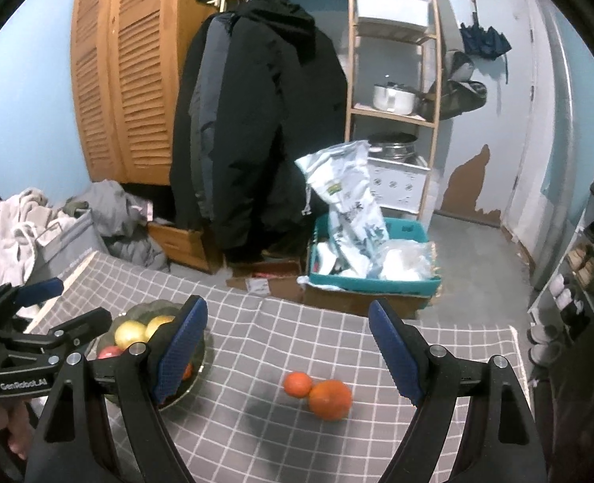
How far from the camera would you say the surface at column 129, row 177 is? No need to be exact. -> 842 mm
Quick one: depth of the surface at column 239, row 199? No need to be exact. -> 637 mm
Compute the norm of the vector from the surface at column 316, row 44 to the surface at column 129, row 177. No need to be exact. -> 914 mm
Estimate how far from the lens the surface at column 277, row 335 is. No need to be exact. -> 417 mm
